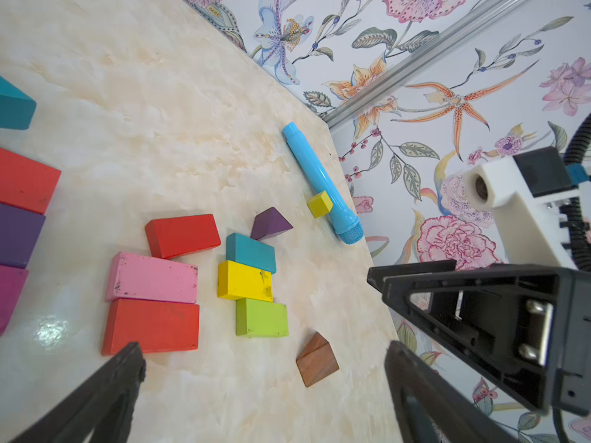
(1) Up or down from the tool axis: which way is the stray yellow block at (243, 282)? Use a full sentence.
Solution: In gripper coordinates, pointing straight at the stray yellow block at (243, 282) requires the gripper to move down.
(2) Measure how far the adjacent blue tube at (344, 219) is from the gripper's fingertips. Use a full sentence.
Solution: The straight-line distance between the gripper tips and the adjacent blue tube at (344, 219) is 14.8 inches.
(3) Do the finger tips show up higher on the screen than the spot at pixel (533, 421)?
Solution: Yes.
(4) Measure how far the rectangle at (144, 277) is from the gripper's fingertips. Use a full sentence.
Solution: The straight-line distance between the gripper tips and the rectangle at (144, 277) is 4.5 inches.
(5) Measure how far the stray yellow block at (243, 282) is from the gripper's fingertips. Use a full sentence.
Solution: The straight-line distance between the gripper tips and the stray yellow block at (243, 282) is 5.6 inches.
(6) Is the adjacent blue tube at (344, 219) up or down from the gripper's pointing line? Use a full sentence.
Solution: In the gripper frame, pointing straight at the adjacent blue tube at (344, 219) requires the gripper to move down.
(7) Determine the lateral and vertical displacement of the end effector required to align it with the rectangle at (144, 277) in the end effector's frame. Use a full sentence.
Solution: The in-plane displacement from the gripper axis to the rectangle at (144, 277) amounts to 3.3 inches left and 1.0 inches down.
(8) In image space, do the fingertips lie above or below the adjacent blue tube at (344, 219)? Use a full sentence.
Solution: The fingertips appear below the adjacent blue tube at (344, 219) in the image.
